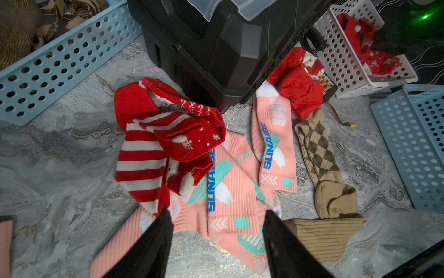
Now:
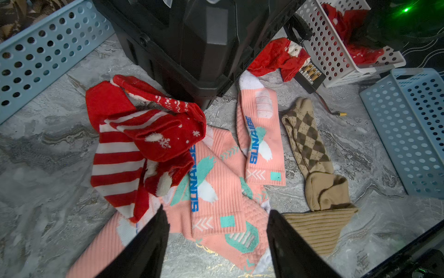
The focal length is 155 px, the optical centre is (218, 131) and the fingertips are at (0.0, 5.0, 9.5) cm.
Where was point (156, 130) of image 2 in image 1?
[182, 132]
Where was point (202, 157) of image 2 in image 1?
[220, 160]
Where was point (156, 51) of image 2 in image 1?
[187, 58]
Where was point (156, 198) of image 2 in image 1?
[176, 196]
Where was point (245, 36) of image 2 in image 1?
[273, 50]
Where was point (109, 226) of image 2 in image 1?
[132, 220]
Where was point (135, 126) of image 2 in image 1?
[162, 127]
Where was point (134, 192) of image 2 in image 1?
[158, 189]
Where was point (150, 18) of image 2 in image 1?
[185, 28]
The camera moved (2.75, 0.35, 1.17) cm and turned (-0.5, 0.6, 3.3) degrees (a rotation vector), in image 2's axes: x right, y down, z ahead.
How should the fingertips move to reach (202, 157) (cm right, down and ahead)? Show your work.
Match in image 1: (220, 160)
Lens distortion: small
Corrected for the turn = (220, 160) rotated by (0.5, -0.6, -3.3) degrees = (220, 158)
Shift in x = 220 - 202 = 18 px
Pixels from centre = 220 - 218 = 2 px
Depth = (focal length * move right - pixels from centre * move ahead) / shift = (155 * 2.75 - 2 * 1.17) / 18 = (426.25 - 2.34) / 18 = 423.91 / 18 = 23.6 cm
Right of the camera ≈ -2.5 cm
Down from the camera ≈ 3.7 cm
From the fingertips = (right, down, depth) - fingertips = (-2.5, 3.7, 23.6) - (0.0, 5.0, 9.5) = (-2.5, -1.3, 14.1) cm
Would the fingertips close on that exact spot? no
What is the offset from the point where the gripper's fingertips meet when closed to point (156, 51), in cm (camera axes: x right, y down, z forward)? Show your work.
Match in image 1: (187, 58)
Lens distortion: small
Corrected for the turn = (187, 58) rotated by (0.5, -0.6, -3.3) degrees = (181, 58)
Shift in x = 181 - 156 = 25 px
Pixels from centre = 181 - 218 = -37 px
Depth = (focal length * move right - pixels from centre * move ahead) / shift = (155 * 2.75 - (-37) * 1.17) / 25 = (426.25 - (-43.29)) / 25 = 469.54 / 25 = 18.8 cm
Right of the camera ≈ -7.5 cm
Down from the camera ≈ -9.0 cm
From the fingertips = (right, down, depth) - fingertips = (-7.5, -9.0, 18.8) - (0.0, 5.0, 9.5) = (-7.5, -14.0, 9.3) cm
Would the fingertips close on that exact spot? no
